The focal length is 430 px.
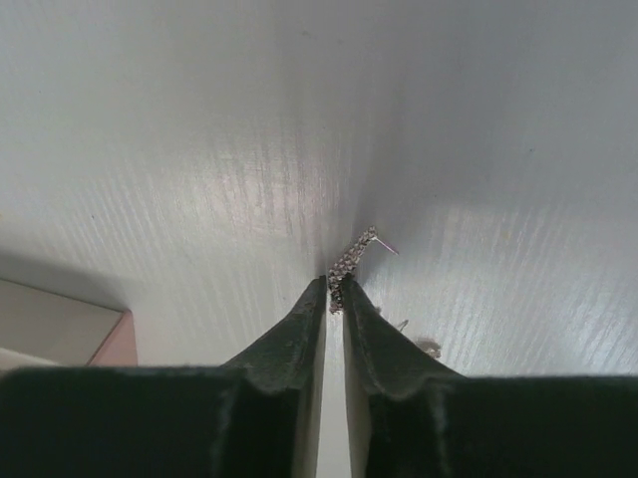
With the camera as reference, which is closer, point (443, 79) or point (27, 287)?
point (443, 79)

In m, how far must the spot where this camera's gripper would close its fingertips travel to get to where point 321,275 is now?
0.006

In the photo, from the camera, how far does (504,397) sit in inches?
1.23

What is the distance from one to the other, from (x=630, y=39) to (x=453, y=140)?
0.144 feet

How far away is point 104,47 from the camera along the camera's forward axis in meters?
0.12

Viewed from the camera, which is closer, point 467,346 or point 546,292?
point 546,292

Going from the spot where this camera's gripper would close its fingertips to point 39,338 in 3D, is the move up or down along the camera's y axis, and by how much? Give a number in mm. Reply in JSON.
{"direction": "down", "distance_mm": 21}

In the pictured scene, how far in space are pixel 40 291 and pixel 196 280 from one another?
72 mm

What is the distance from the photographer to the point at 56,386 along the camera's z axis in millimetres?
33

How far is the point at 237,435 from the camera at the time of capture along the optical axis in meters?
0.03

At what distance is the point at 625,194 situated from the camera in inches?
4.45

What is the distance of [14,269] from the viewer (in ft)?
0.58

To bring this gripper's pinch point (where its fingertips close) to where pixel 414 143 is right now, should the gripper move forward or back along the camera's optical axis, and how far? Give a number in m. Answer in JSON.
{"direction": "back", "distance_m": 0.034}

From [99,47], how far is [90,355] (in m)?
0.11

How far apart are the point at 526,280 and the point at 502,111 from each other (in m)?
0.06

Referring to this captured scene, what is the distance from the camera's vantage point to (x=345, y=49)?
0.10m

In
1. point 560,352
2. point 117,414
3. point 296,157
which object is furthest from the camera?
point 560,352

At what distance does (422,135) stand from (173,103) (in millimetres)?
69

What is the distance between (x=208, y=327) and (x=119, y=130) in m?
0.09

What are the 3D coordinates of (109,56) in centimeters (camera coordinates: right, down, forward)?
(-5.6, -4.9, 11.6)

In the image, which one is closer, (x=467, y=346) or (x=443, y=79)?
(x=443, y=79)

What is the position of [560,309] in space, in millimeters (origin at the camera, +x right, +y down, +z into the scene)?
(82, 24, 141)

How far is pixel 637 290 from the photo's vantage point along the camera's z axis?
131 millimetres

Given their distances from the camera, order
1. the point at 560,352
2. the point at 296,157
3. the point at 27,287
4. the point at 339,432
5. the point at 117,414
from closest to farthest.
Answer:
1. the point at 117,414
2. the point at 296,157
3. the point at 560,352
4. the point at 27,287
5. the point at 339,432

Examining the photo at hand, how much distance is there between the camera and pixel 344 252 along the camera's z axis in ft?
0.47

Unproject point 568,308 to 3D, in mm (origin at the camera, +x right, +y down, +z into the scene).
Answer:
(84, 23, 140)

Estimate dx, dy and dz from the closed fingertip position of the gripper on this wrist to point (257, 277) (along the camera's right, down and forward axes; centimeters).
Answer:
(-2.7, -0.3, 0.7)
